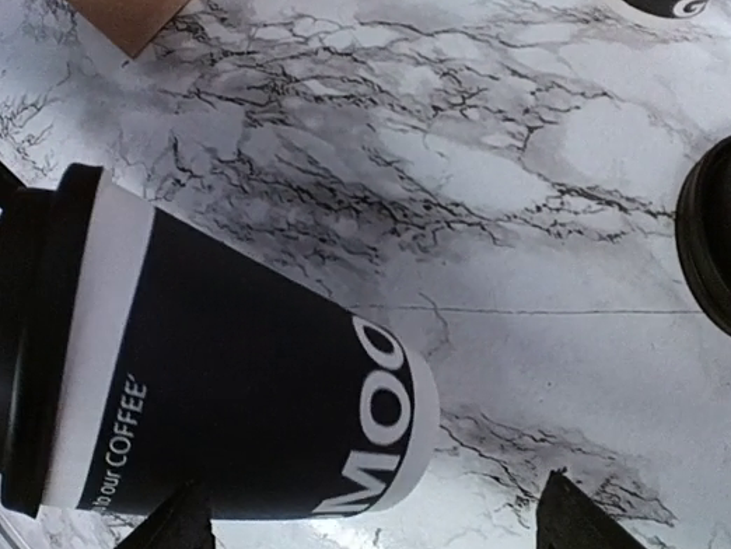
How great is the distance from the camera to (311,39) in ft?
0.715

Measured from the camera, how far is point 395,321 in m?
0.187

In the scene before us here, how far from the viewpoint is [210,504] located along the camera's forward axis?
3.81 inches

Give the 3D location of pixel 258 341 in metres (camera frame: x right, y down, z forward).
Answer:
(-0.022, 0.014, 0.099)

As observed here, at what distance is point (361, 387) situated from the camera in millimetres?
116

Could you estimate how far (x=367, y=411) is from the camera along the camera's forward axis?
4.56 inches

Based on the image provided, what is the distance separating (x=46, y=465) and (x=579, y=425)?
17.0 centimetres

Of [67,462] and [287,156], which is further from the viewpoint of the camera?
[287,156]

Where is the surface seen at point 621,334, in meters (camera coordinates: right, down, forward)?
(0.098, 0.023, 0.168)

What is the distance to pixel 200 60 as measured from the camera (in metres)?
0.231

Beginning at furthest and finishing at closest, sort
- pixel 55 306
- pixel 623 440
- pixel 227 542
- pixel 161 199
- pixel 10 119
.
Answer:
pixel 10 119 > pixel 161 199 > pixel 227 542 > pixel 623 440 > pixel 55 306

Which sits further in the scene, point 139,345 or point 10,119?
point 10,119

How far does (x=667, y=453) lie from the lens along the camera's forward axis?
15.6 cm

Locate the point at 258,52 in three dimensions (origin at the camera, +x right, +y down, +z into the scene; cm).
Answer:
(-5.4, -11.2, 22.3)

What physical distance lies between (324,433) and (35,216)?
7.7 cm

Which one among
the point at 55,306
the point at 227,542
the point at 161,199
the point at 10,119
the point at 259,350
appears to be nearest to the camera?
the point at 55,306

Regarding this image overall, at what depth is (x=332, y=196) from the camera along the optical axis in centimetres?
20.1

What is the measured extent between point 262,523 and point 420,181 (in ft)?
0.519

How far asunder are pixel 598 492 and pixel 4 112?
41.6 centimetres

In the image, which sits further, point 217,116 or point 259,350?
point 217,116

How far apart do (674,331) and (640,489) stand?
2.51 inches

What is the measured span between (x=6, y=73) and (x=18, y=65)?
1.6 cm

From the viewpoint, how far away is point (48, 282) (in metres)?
0.073
